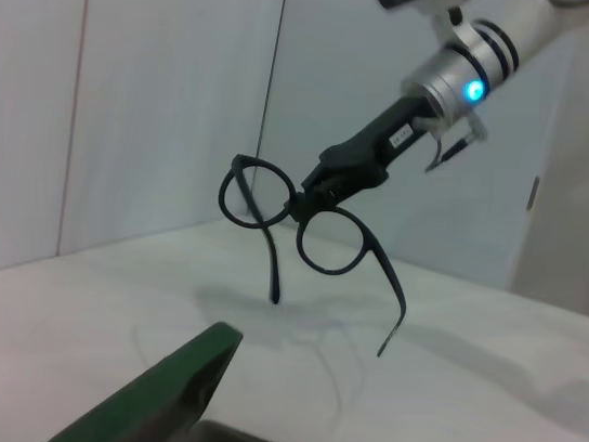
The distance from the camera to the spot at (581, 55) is 80.9cm.
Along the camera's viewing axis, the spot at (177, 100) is 76.2cm out.
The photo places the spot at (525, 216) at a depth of 84.8cm.
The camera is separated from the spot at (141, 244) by 74.8cm.
